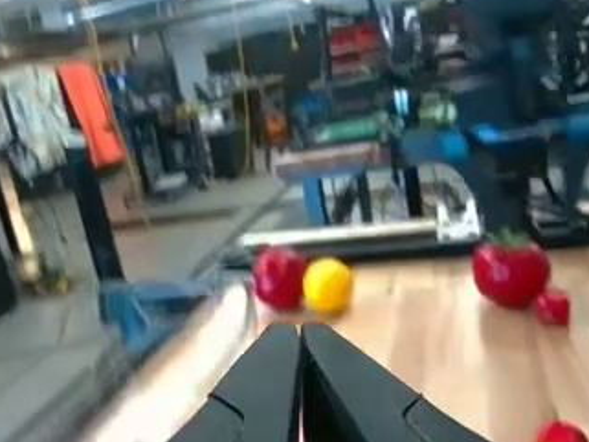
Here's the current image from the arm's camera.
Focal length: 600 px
Tell me how far into the scene the fruit at <327, 274> sits, measured from the camera.
=> In this image, the depth of the fruit at <327, 274> is roughly 626 mm.
What width must the gripper clear to close on the fruit at <327, 274>?
=> The breadth of the fruit at <327, 274> is about 50 mm.
